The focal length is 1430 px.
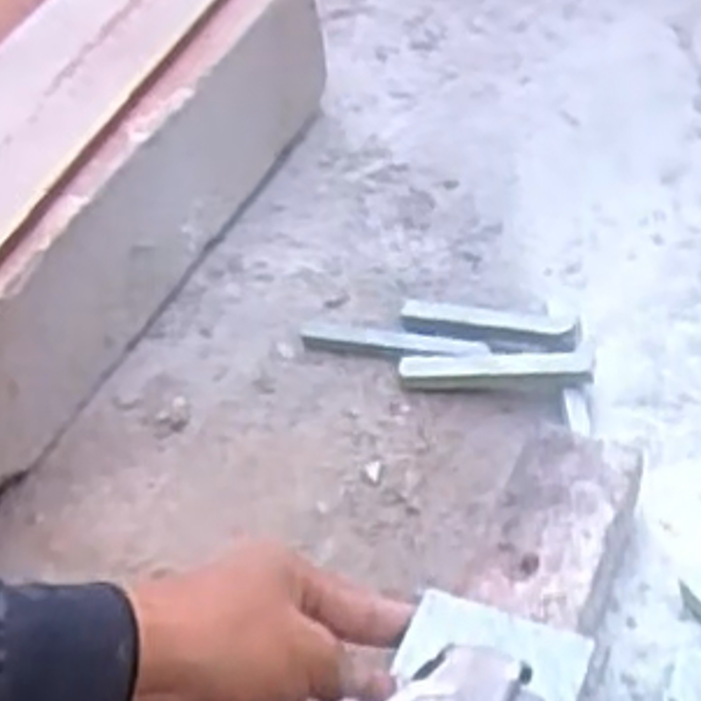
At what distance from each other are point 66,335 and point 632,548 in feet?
0.97

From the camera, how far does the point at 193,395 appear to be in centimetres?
74.7

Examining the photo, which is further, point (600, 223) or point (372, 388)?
point (600, 223)

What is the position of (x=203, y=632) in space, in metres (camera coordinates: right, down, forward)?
(-0.047, 0.091, 0.470)

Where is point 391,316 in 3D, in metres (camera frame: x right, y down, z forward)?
(0.022, -0.018, 0.767)

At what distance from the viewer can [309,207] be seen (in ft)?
2.82

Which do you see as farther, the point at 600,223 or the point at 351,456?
the point at 600,223

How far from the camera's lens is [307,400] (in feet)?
2.41

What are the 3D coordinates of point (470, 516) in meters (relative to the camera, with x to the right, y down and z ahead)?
(0.055, 0.077, 0.664)

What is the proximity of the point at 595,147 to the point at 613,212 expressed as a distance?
6.8 cm

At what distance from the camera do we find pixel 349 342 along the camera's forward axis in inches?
29.74

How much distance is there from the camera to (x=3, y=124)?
74.2 centimetres

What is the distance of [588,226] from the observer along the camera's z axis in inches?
32.14

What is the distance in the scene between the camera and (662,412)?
712mm

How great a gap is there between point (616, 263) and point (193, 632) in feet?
1.35

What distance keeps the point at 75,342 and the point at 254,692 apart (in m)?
0.30

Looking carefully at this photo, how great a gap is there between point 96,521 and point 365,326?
6.79 inches

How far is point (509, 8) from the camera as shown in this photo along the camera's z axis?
103.5 centimetres

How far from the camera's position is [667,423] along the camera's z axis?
0.71 m

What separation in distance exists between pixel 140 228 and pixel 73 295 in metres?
0.06
